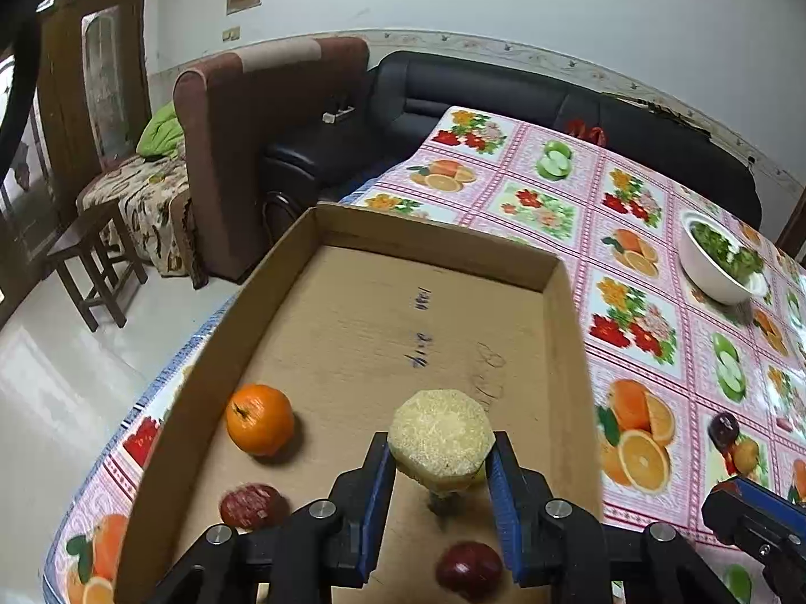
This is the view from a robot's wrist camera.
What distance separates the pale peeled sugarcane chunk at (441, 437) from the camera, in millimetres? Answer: 103 mm.
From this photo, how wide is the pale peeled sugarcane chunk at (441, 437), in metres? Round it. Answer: 0.03 m.
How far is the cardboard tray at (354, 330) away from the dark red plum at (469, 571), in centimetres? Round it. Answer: 16 cm.
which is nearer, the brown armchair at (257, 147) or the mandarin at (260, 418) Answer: The mandarin.
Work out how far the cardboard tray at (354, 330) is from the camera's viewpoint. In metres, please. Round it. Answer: 0.22 m.
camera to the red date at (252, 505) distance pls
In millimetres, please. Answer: 132 mm.
